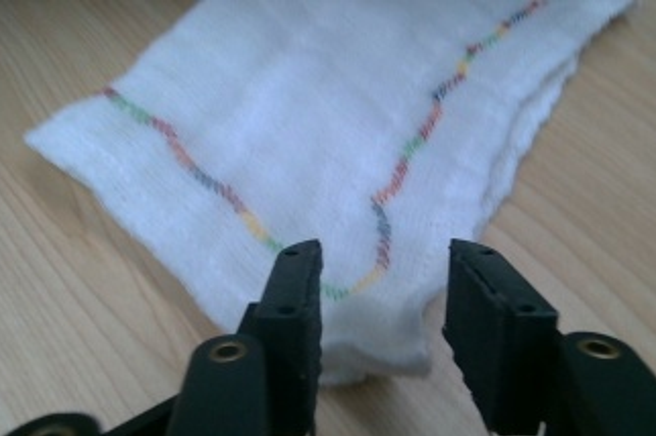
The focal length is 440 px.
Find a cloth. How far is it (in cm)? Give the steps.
Pixel: (329, 121)
Endpoints: (176, 26), (498, 205)
Apparent size = sqrt((498 - 176)^2 + (205 - 26)^2) = 368 px
Real size: about 14.6 cm
Distance from the camera = focal length * real size / apparent size = 440 * 14.6 / 368 = 17.5 cm
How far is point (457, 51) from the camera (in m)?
0.193
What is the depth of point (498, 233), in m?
0.163
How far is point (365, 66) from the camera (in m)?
0.179
